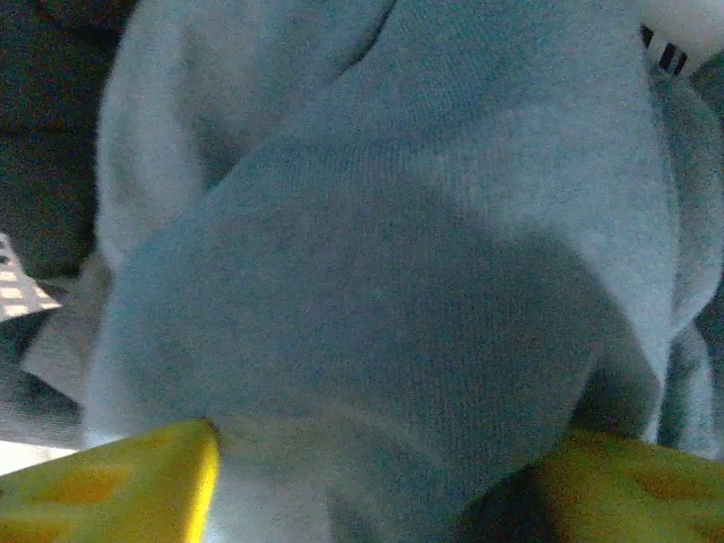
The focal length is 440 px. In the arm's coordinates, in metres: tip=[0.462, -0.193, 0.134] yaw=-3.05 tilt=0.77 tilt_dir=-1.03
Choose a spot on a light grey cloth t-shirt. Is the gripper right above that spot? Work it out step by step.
Light grey cloth t-shirt: pixel (396, 284)
Spot straight below the gripper: (370, 440)
Gap right in the picture ≈ 0.015 m
Gap up in the picture ≈ 0.027 m
Picture right, in the arm's axes = (cos(yaw), sin(yaw)) = (cos(-3.05), sin(-3.05)) = (-0.996, -0.091)
Picture up, in the arm's axes = (-sin(yaw), cos(yaw)) = (0.091, -0.996)
Move = gap right × picture right + gap up × picture up = 0.015 × (-0.996, -0.091) + 0.027 × (0.091, -0.996) = (-0.012, -0.028) m
Goal = tip + move = (0.462, -0.193) + (-0.012, -0.028) = (0.450, -0.221) m
Distance to move = √((-0.012)² + (-0.028)²) = 0.030 m
Lined up (within 0.02 m)? 0.030 ≥ 0.02, so no
